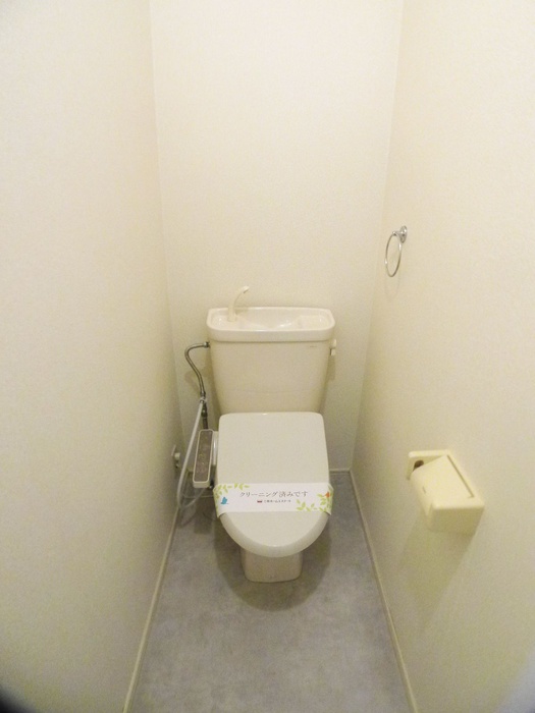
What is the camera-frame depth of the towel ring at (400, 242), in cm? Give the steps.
Opposite edges: (402, 226), (389, 277)
Physical size parallel to the image plane ≈ 16.4 cm
Apparent size = √((402 − 389)² + (277 − 226)²) = 53 px
Focal length ≈ 370 px
Depth = focal length × physical size / apparent size = 370 × 16.4 / 53 = 114.5 cm
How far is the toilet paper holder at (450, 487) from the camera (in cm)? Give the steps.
Opposite edges: (430, 451), (467, 535)
Physical size parallel to the image plane ≈ 19.4 cm
Apparent size = √((467 − 430)² + (535 − 451)²) = 92 px
Depth = focal length × physical size / apparent size = 370 × 19.4 / 92 = 78.0 cm
